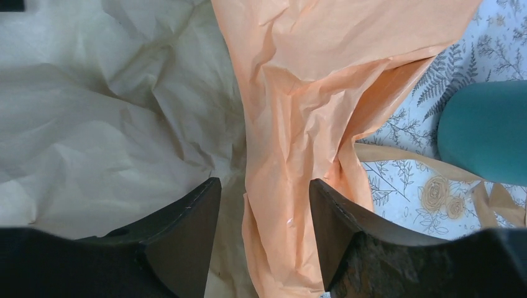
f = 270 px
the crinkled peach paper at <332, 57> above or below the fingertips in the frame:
above
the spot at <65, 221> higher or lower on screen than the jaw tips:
lower
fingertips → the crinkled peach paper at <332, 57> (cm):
9.1
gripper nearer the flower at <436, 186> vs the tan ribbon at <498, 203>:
flower
